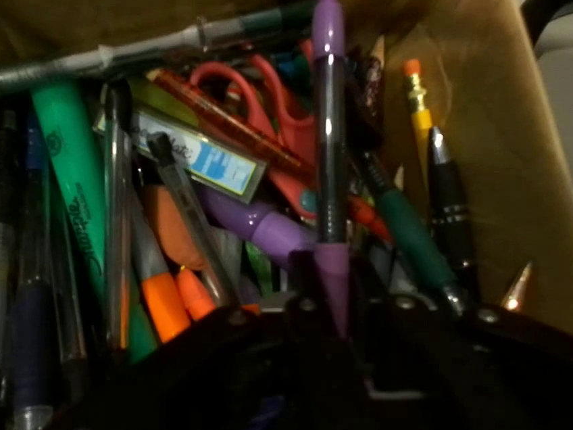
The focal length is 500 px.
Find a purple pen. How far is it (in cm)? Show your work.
Pixel: (263, 227)
Edges: (240, 238), (260, 203)
Span in the image = √((260 − 240)² + (238 − 203)²) = 40 px
True span ≈ 1.5 cm
Distance = focal length × true span / span in the image = 500 × 1.5 / 40 = 18.8 cm
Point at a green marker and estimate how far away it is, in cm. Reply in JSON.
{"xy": [73, 151], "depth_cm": 18.3}
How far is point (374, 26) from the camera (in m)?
0.213
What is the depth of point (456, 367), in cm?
9.5
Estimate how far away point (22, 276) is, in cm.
16.1
